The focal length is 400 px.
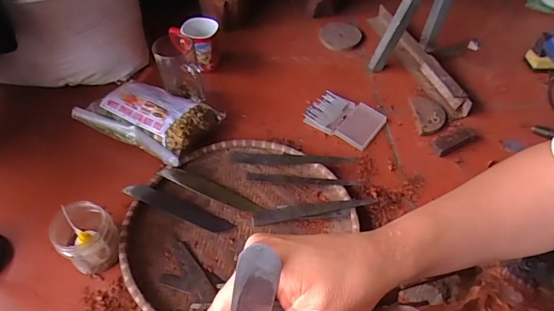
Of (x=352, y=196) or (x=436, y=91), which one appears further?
(x=436, y=91)

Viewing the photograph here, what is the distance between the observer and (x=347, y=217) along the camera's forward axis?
0.611m

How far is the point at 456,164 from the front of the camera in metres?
0.694

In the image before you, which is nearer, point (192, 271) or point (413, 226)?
point (413, 226)

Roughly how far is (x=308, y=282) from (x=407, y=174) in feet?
1.677

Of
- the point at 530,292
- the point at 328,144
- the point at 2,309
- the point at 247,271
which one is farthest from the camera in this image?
the point at 328,144

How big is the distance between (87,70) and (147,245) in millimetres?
433

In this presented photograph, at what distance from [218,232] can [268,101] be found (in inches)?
12.34

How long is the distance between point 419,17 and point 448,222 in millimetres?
645

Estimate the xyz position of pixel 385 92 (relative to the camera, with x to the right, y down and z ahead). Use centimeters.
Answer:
(21.9, -12.7, 81.1)

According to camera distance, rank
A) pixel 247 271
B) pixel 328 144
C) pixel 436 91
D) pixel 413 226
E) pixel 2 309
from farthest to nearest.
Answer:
pixel 436 91 > pixel 328 144 > pixel 2 309 > pixel 413 226 > pixel 247 271

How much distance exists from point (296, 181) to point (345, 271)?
441 mm

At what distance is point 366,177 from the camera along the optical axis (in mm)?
681

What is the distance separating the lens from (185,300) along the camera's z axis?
538 mm

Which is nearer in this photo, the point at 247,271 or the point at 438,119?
the point at 247,271

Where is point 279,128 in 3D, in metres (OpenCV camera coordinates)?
(0.006, -0.052, 0.760)

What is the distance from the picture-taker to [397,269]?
23.4 centimetres

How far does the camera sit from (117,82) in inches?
33.55

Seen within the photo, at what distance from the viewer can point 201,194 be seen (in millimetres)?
647

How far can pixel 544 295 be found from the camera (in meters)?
0.349

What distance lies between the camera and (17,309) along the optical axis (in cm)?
54.6

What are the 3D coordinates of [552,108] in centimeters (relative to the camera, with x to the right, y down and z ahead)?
(53.0, -9.1, 77.4)

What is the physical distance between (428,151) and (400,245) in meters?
0.512
